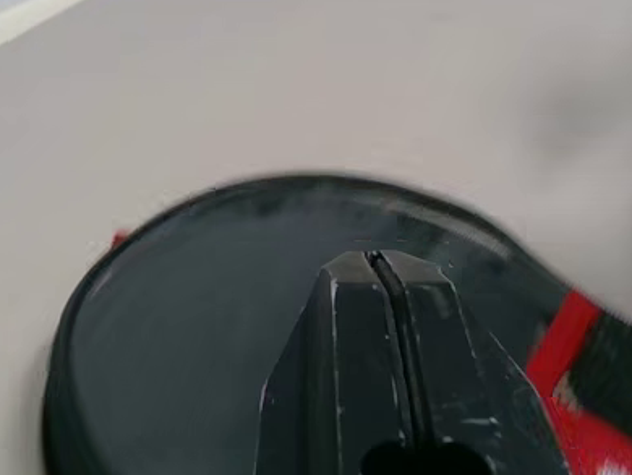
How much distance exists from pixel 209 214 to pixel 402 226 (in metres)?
0.08

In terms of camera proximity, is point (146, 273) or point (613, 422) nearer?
point (613, 422)

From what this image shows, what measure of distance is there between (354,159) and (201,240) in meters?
0.11

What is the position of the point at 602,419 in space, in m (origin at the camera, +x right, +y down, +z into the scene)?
(0.080, 0.051, 0.180)

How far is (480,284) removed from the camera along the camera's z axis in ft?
0.78

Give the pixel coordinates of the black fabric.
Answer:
(208, 315)

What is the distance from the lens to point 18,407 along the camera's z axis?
0.786 feet

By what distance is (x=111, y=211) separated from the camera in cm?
32.7

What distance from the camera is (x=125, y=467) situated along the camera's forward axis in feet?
0.63

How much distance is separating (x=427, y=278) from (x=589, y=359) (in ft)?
0.46

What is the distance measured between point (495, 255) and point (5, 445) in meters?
0.19

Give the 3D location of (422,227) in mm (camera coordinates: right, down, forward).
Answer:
(44, -4, 264)

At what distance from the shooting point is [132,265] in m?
0.26

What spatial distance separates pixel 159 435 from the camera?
202mm

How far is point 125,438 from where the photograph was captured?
7.92 inches

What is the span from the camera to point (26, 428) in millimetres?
233
